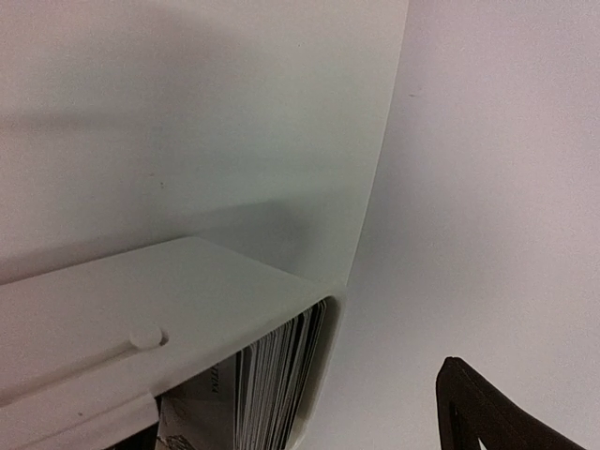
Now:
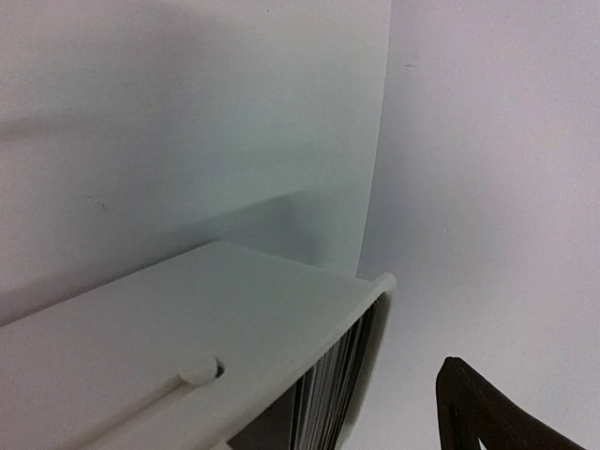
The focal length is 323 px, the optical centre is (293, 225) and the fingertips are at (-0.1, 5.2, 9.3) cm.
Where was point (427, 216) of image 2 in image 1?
[421, 228]
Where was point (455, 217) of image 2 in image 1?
[449, 230]
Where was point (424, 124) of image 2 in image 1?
[424, 145]
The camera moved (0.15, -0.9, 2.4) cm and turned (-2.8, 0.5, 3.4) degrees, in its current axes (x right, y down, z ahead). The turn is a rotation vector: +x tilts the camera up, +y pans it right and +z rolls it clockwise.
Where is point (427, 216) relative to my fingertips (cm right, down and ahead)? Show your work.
Same point in image 1: (421, 228)
Lens distortion: small
With the camera's turn undone = (421, 228) rotated by (2.8, -0.5, -3.4) degrees = (417, 205)
Disparity in y = 205 - 216 = -11 px
Pixels from centre = 205 - 225 = -20 px
Depth = (focal length · move down - pixels from centre · move ahead) / disparity = (323 · (-0.9) - (-20) · 2.4) / (-11) = (-290.7 - (-48)) / (-11) = -242.7 / (-11) = 22.1 cm
Right of the camera ≈ 9.7 cm
Down from the camera ≈ -0.7 cm
Offset = (right, down, depth) - fingertips = (9.7, -0.7, 22.1) - (-0.1, 5.2, 9.3) = (9.8, -5.9, 12.8) cm
Would closing now pinch that exact spot? no
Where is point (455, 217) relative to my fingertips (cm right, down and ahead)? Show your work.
Same point in image 1: (449, 230)
Lens distortion: large, but it has little effect on this depth
With the camera's turn undone = (449, 230) rotated by (2.8, -0.5, -3.4) degrees = (445, 205)
Disparity in y = 205 - 217 = -12 px
Pixels from centre = 205 - 225 = -20 px
Depth = (focal length · move down - pixels from centre · move ahead) / disparity = (323 · (-0.9) - (-20) · 2.4) / (-12) = (-290.7 - (-48)) / (-12) = -242.7 / (-12) = 20.2 cm
Right of the camera ≈ 11.1 cm
Down from the camera ≈ -0.6 cm
Offset = (right, down, depth) - fingertips = (11.1, -0.6, 20.2) - (-0.1, 5.2, 9.3) = (11.2, -5.8, 10.9) cm
Would closing now pinch that exact spot? no
